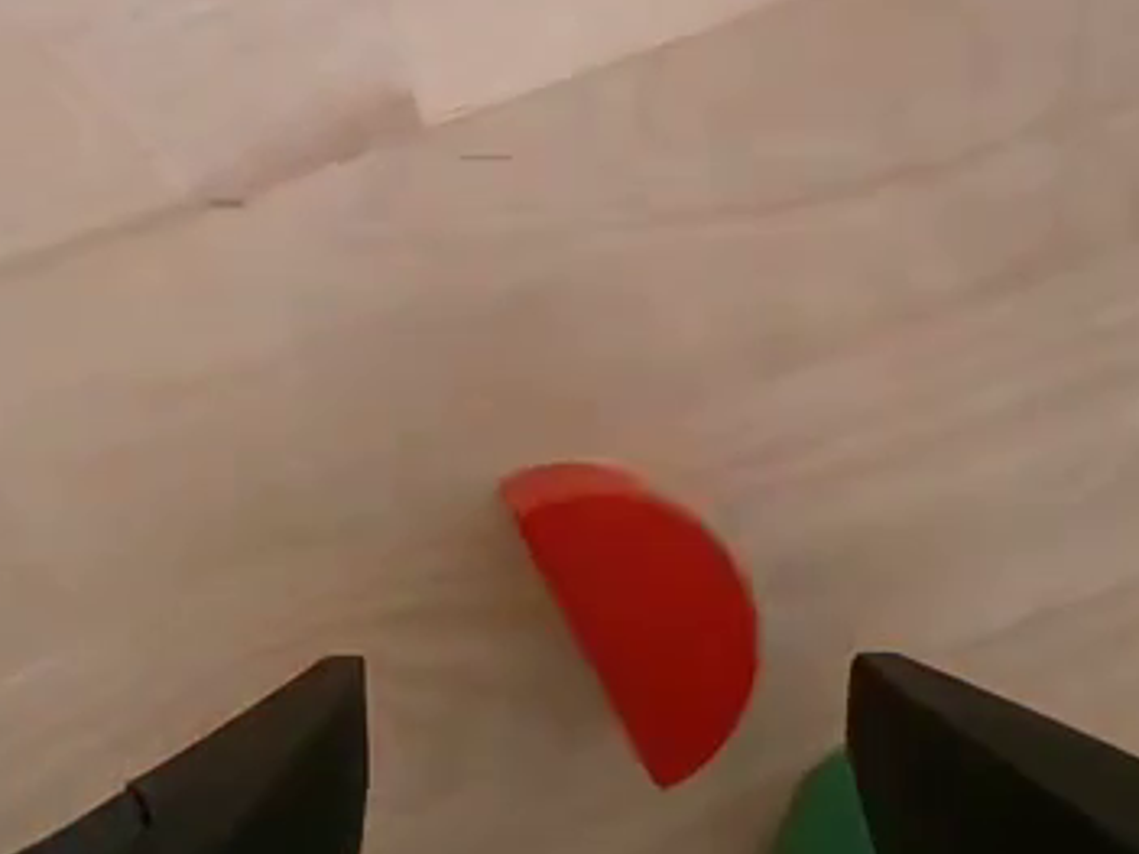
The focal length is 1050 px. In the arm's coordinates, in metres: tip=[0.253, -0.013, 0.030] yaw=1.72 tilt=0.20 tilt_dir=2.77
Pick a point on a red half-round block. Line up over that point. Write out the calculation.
Red half-round block: pixel (637, 612)
Going straight down, the gripper lands at: (546, 613)
Gap right in the picture: about 0.006 m
Gap up in the picture: about 0.008 m
Picture right, in the arm's axes = (cos(yaw), sin(yaw)) = (cos(1.72), sin(1.72)) = (-0.149, 0.989)
Picture up, in the arm's axes = (-sin(yaw), cos(yaw)) = (-0.989, -0.149)
Move = gap right * picture right + gap up * picture up = 0.006 * (-0.149, 0.989) + 0.008 * (-0.989, -0.149) = (-0.009, 0.005) m
Goal = tip + move = (0.253, -0.013) + (-0.009, 0.005) = (0.244, -0.008) m
Length of the move = sqrt((-0.009)^2 + 0.005^2) = 0.010 m
Lined up already (within 0.02 m)? 0.010 < 0.02, so yes
